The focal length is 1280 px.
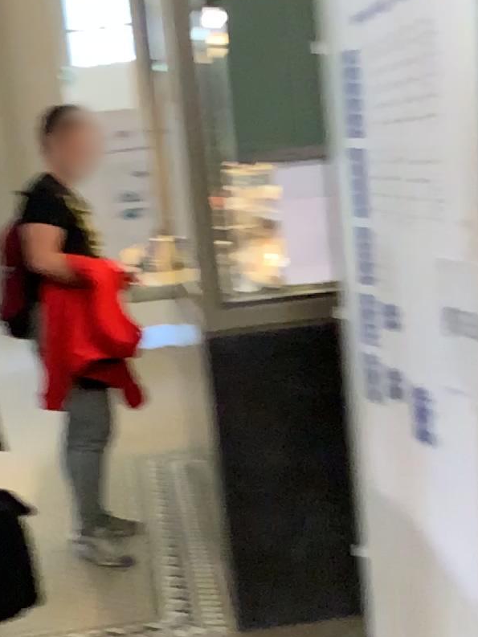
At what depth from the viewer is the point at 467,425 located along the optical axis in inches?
80.5

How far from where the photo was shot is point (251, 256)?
12.2 feet

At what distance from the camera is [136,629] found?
4074 mm

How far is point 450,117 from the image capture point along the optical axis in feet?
6.32

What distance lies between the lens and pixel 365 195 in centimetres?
266

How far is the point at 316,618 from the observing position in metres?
3.88

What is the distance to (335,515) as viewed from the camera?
12.7 feet

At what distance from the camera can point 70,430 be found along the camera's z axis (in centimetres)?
483

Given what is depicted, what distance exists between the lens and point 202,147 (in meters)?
3.72
